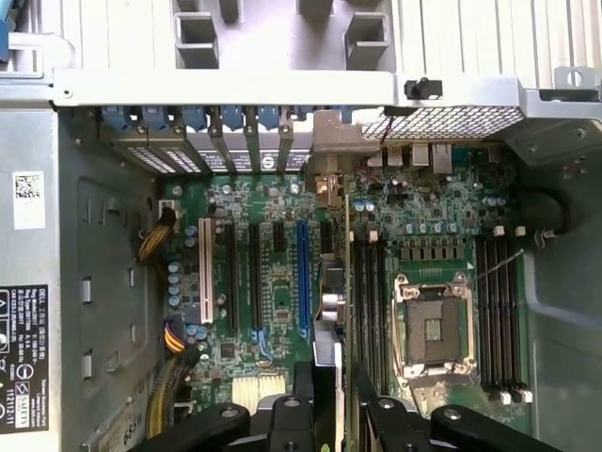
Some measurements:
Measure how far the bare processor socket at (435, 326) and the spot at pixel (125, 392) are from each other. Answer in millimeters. 253 mm
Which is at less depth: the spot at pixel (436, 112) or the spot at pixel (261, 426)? the spot at pixel (261, 426)
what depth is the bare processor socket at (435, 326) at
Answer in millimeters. 332 mm
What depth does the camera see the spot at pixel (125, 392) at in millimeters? 236 mm
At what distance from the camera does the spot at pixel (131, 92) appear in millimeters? 166 mm
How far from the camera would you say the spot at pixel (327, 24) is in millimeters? 353 mm
